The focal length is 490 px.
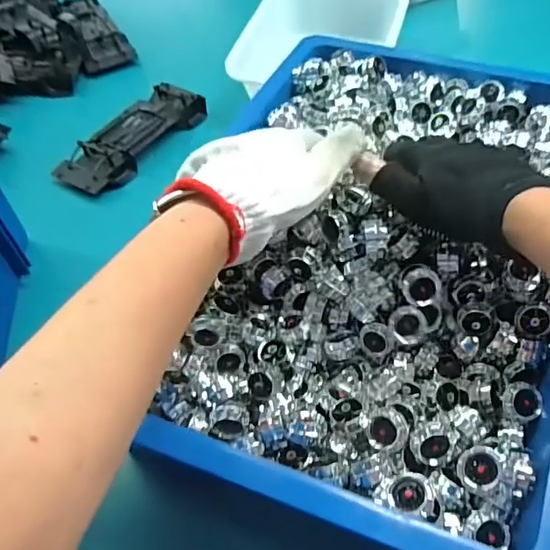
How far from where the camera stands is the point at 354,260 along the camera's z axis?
1.175 feet

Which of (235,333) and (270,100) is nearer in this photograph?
(235,333)

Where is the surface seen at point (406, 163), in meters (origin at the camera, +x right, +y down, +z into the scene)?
(0.093, -0.074, 0.356)

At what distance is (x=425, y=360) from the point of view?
1.074 feet

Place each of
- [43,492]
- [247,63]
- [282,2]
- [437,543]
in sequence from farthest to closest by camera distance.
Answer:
[282,2] > [247,63] > [437,543] > [43,492]

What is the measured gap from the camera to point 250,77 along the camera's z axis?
0.657 metres

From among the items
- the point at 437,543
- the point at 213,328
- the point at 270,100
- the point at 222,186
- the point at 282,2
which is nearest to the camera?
the point at 437,543

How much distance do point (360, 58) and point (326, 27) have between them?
25.7cm

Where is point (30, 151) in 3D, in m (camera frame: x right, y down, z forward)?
(-0.316, -0.151, 0.724)

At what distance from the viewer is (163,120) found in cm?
66.8

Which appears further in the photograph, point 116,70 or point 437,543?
point 116,70

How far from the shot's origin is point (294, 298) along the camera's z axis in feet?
1.184

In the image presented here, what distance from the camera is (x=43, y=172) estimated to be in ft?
2.277

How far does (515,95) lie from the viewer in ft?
1.547

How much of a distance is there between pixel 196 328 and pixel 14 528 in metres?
0.196

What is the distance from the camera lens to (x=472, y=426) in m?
0.273

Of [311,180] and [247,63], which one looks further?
[247,63]

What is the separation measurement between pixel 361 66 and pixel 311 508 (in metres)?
0.443

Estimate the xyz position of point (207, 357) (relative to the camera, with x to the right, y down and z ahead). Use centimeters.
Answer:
(-4.6, 6.0, 34.3)

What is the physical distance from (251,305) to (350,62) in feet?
0.996

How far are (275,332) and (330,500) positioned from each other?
0.143 m

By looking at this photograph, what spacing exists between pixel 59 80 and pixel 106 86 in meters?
0.060

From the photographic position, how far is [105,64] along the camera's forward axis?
816mm
